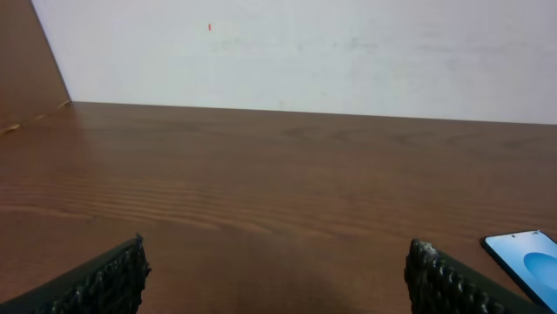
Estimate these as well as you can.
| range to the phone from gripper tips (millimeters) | 325 |
